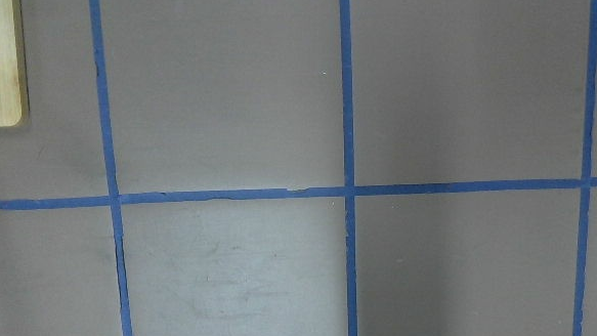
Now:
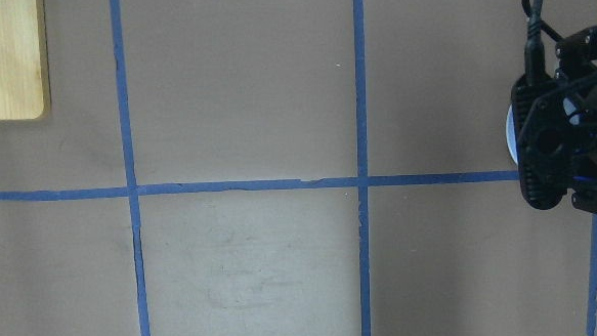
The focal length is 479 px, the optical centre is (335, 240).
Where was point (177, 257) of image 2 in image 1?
[161, 267]
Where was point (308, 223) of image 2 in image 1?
[294, 233]
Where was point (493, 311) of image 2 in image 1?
[479, 321]
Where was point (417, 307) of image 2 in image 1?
[404, 317]
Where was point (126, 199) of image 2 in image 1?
[108, 208]
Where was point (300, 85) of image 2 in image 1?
[286, 93]
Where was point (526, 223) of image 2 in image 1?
[513, 233]
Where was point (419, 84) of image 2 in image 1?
[406, 93]
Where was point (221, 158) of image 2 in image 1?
[206, 166]
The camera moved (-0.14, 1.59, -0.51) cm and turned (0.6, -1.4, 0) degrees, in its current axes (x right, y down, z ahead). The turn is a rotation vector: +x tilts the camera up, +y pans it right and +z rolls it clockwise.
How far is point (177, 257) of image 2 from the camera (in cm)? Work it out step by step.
Same point in image 1: (161, 267)
Lens distortion: small
Without the rotation = (161, 267) rotated by (-0.6, 1.4, 0) degrees = (174, 272)
Disparity in y = 272 − 257 = 15 px
Pixels from centre = 272 − 240 = 32 px
Depth = (focal length × move down − pixels from centre × move ahead) / disparity = (479 × 1.59 − 32 × (-0.51)) / 15 = (761.61 − (-16.32)) / 15 = 777.93 / 15 = 51.9 cm
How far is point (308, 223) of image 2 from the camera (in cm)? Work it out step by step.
Same point in image 1: (294, 233)
Lens distortion: small
Without the rotation = (294, 233) rotated by (-0.6, 1.4, 0) degrees = (306, 238)
Disparity in y = 238 − 223 = 15 px
Pixels from centre = 238 − 240 = -2 px
Depth = (focal length × move down − pixels from centre × move ahead) / disparity = (479 × 1.59 − (-2) × (-0.51)) / 15 = (761.61 − 1.02) / 15 = 760.59 / 15 = 50.7 cm
